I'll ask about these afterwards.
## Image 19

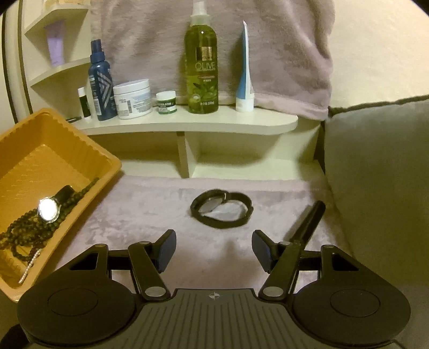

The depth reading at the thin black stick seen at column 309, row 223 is 0.219 meters.
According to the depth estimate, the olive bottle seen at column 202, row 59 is 0.247 meters from the camera.
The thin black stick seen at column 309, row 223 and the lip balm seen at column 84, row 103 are 0.442 meters apart.
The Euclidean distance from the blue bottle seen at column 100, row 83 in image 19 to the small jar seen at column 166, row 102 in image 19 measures 0.131 meters.
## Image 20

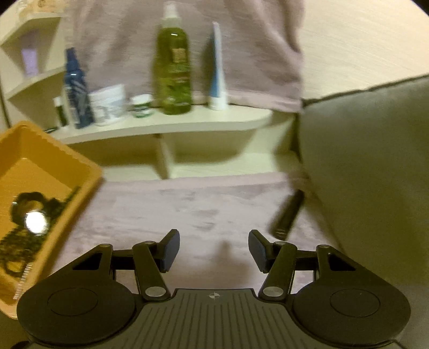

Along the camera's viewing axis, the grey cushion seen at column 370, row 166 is 0.159 meters out.
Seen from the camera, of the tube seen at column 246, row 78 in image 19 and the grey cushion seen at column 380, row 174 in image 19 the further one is the tube.
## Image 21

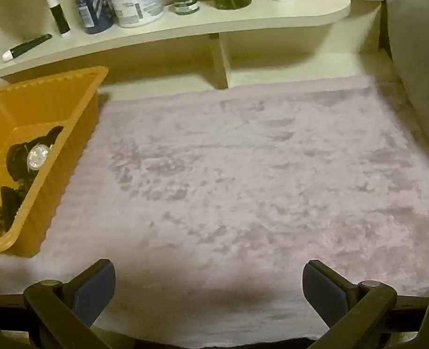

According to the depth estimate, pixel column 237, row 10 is 0.400 meters from the camera.
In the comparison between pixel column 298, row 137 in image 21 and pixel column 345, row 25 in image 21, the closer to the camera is pixel column 298, row 137 in image 21.
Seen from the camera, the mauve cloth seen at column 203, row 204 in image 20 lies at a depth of 0.279 meters.
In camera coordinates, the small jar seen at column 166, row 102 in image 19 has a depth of 0.295 meters.
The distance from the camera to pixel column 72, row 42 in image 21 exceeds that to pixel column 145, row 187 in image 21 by 0.084 meters.
